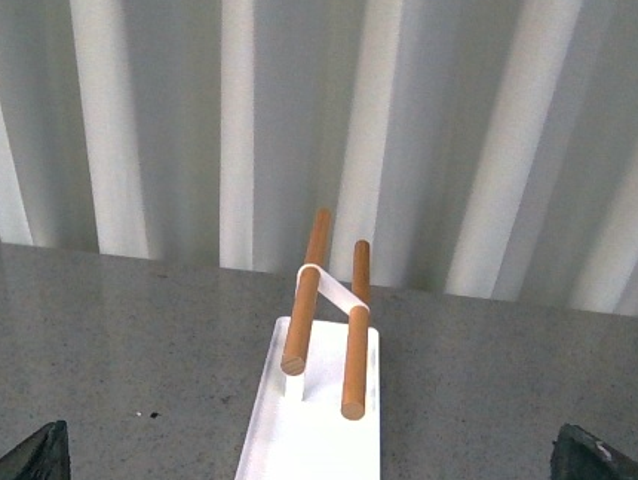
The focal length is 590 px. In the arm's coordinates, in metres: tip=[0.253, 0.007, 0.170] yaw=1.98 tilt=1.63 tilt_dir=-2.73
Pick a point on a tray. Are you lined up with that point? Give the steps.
Tray: at (313, 448)
Going straight down, the gripper lands: below the picture
Gap right in the picture ≈ 0.048 m
Gap up in the picture ≈ 0.297 m
Picture right, in the arm's axes = (cos(yaw), sin(yaw)) = (cos(1.98), sin(1.98)) = (-0.398, 0.917)
Picture up, in the arm's axes = (-sin(yaw), cos(yaw)) = (-0.917, -0.398)
Move = gap right × picture right + gap up × picture up = 0.048 × (-0.398, 0.917) + 0.297 × (-0.917, -0.398) = (-0.291, -0.074) m
Target = tip + move = (0.253, 0.007) + (-0.291, -0.074) = (-0.038, -0.067) m
Length of the move = √((-0.291)² + (-0.074)²) = 0.300 m
Lined up (within 0.02 m)? 0.300 ≥ 0.02, so no
